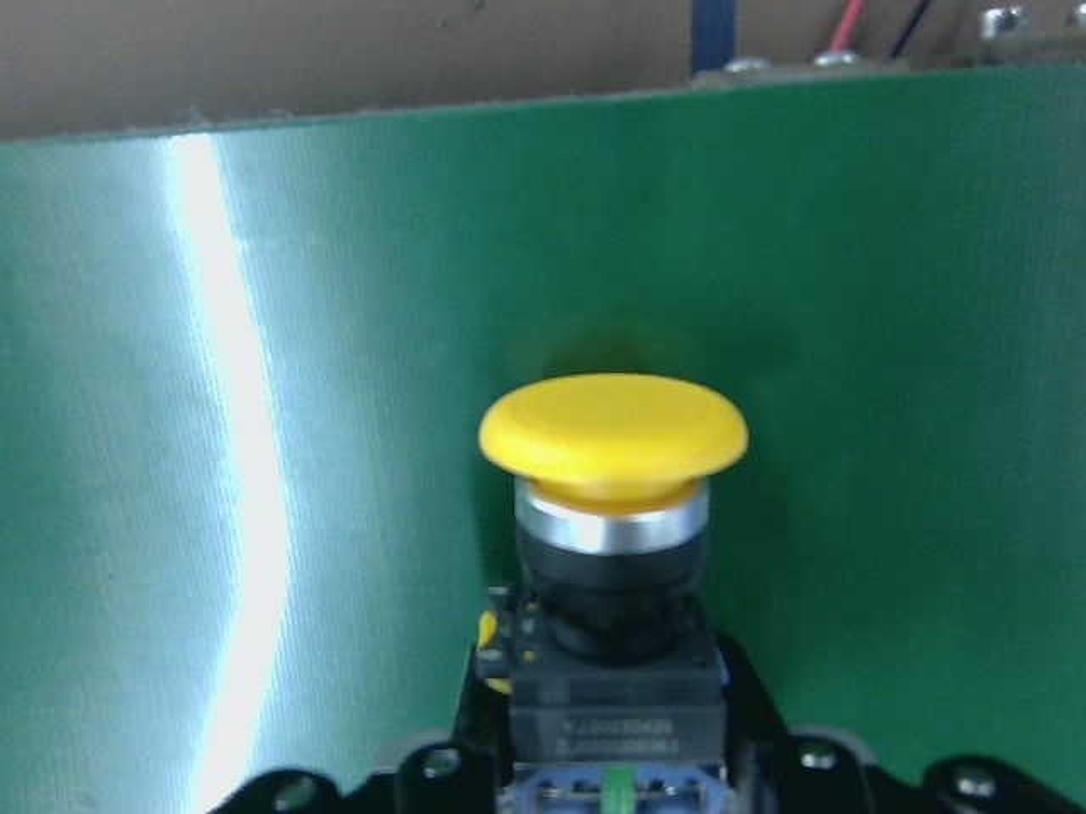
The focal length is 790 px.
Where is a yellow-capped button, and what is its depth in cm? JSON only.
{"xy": [608, 440], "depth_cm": 11.5}
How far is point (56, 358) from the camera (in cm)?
14.4
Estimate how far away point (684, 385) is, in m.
0.130
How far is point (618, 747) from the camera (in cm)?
12.0
